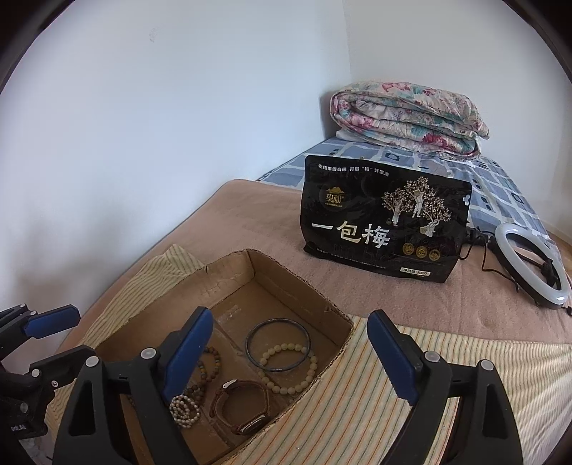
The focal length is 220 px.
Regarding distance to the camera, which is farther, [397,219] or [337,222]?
[337,222]

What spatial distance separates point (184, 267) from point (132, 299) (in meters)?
0.111

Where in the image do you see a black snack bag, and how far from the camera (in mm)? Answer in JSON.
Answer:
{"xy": [386, 218], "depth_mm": 273}

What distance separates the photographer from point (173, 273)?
0.332 m

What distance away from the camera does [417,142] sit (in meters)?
0.766

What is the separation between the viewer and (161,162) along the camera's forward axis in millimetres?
375

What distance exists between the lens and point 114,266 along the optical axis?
34.3cm

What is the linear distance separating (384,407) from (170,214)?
510mm

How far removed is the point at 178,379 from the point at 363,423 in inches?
7.43

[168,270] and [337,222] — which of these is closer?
[337,222]

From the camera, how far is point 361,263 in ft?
1.021

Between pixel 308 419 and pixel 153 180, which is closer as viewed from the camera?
pixel 308 419

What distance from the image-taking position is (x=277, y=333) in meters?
0.239

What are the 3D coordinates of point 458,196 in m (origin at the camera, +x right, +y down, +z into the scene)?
(0.217, -0.066, 0.211)

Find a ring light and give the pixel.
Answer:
(532, 265)

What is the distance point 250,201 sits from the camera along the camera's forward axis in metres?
0.492

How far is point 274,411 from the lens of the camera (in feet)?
0.546

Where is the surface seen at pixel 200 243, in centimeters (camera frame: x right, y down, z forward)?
(-16.5, -0.9, 39.2)

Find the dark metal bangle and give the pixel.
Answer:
(277, 344)

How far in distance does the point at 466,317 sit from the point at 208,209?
537 millimetres

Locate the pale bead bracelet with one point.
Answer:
[289,367]
